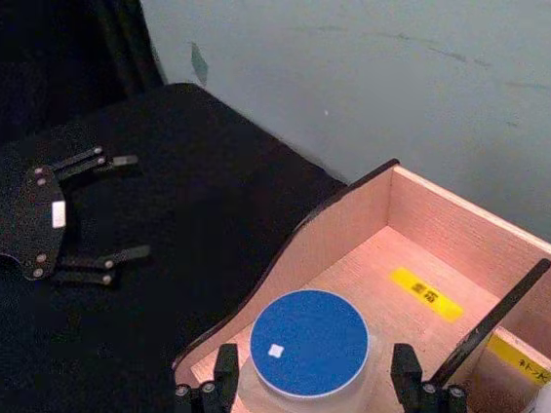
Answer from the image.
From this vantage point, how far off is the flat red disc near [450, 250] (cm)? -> no flat red disc in view
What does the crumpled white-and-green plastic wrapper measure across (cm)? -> crumpled white-and-green plastic wrapper not visible
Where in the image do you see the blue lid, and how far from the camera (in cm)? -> [309, 343], 16.7 centimeters
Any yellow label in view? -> yes
